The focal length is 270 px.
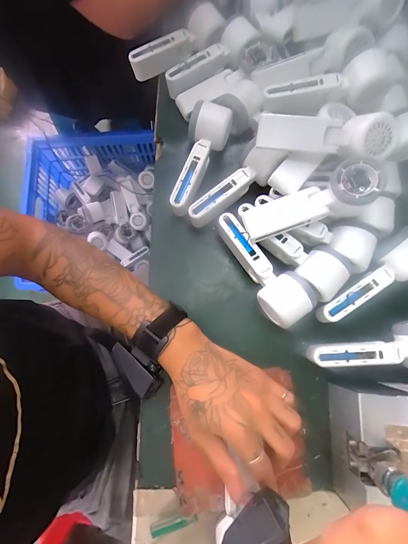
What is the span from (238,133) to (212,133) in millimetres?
50

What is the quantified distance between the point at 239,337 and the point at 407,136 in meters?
0.36

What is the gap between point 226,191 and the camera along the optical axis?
36.8cm

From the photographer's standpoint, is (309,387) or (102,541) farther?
(102,541)

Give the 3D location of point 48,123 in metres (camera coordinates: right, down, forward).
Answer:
(-0.458, -0.439, 0.802)

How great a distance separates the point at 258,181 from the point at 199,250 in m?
0.13

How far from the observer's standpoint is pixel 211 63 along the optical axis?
1.345 feet

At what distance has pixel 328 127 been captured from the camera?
1.068ft

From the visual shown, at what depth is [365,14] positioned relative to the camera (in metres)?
0.38

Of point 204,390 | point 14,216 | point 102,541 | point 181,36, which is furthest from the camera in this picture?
point 102,541

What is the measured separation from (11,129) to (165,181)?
1176 mm

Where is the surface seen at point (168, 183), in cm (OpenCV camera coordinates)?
(-4.9, -12.4, 37.9)

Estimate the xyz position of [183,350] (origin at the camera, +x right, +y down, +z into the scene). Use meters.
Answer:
(-0.022, 0.083, 0.287)

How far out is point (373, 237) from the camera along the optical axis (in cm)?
34.4

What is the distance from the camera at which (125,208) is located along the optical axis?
83.7 centimetres

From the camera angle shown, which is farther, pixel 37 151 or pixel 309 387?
pixel 37 151

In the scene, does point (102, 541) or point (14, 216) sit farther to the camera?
point (102, 541)

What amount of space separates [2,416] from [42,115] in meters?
0.82

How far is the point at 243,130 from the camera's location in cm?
40.6

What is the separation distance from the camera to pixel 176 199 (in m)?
0.37

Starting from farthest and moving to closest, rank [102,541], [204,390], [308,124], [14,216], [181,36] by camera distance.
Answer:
[102,541]
[181,36]
[308,124]
[14,216]
[204,390]

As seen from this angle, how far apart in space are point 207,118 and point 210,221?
0.14 meters

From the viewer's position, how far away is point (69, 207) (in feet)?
2.82
